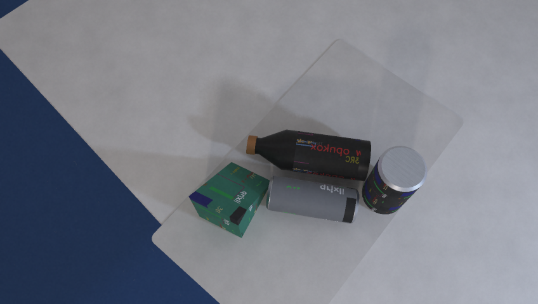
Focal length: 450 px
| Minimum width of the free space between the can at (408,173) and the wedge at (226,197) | 143mm |
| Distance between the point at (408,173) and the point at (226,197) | 249mm |
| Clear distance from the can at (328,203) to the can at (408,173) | 11mm |
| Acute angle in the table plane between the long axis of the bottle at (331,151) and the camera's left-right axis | 9° |
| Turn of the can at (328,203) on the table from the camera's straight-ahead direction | 80° |
